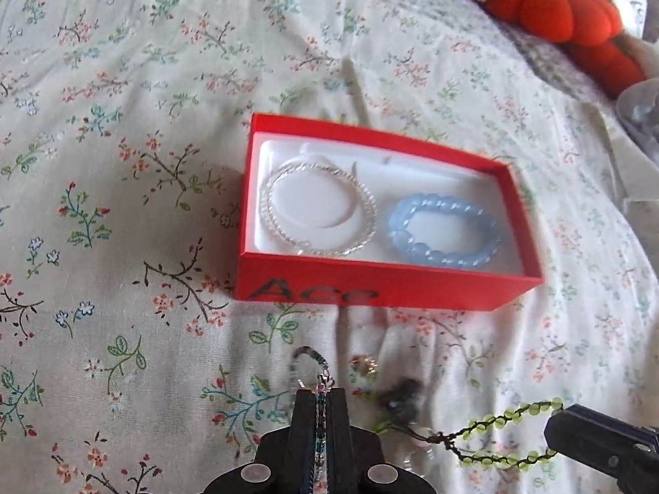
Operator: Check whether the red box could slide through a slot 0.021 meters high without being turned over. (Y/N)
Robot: N
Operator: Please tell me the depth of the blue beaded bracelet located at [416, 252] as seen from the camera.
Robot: approx. 0.197 meters
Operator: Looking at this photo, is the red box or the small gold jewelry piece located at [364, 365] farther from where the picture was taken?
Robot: the small gold jewelry piece
